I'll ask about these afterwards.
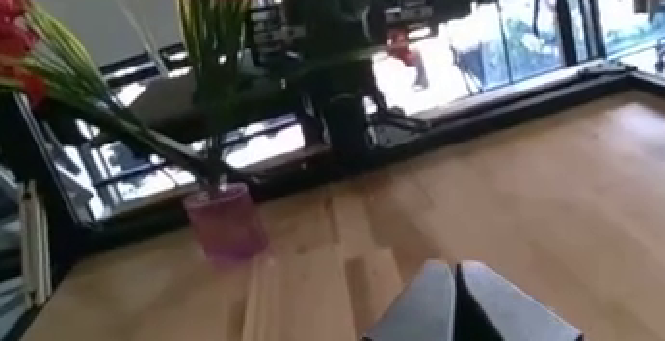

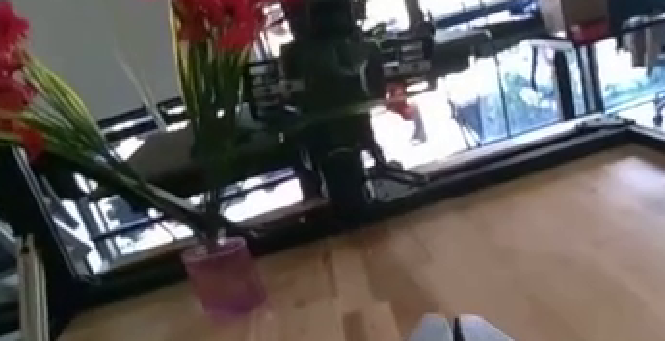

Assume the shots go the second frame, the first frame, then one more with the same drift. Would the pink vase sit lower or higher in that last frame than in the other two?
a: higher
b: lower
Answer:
a: higher
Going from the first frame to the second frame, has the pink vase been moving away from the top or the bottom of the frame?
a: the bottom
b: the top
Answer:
b: the top
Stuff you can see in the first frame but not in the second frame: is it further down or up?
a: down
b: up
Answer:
a: down
